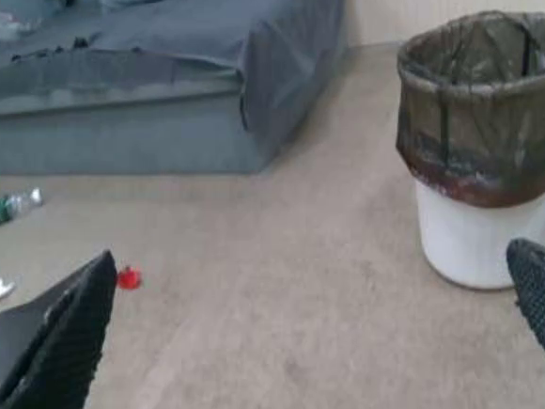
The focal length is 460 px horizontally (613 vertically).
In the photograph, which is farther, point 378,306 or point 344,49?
point 344,49

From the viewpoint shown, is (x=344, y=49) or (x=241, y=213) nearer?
(x=241, y=213)

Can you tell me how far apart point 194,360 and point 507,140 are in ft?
1.651

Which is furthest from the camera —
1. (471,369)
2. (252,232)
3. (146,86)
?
(146,86)

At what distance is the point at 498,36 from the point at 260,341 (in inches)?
20.97

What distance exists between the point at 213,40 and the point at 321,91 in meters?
0.566

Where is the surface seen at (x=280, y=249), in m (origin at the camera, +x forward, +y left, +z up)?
(0.906, -0.015, -0.069)

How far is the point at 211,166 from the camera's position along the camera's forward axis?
3.969 ft

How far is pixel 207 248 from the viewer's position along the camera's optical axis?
952 millimetres

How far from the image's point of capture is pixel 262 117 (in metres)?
1.072

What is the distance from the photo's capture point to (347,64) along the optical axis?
1668 mm

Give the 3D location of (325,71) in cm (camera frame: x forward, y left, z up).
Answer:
(154.2, -17.3, 32.3)

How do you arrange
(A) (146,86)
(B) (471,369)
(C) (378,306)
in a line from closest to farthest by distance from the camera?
(B) (471,369)
(C) (378,306)
(A) (146,86)

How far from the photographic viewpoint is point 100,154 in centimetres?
134.7

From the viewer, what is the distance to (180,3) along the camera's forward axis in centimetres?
134.7

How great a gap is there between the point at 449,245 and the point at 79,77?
981mm

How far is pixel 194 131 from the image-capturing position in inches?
46.30

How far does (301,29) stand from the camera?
122.2 centimetres

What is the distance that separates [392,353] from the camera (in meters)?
0.653

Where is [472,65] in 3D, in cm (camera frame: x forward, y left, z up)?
(77.8, -33.1, 17.2)

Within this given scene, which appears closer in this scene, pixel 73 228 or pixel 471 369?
pixel 471 369

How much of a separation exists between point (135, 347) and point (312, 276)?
0.318 metres

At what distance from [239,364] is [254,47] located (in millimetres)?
544
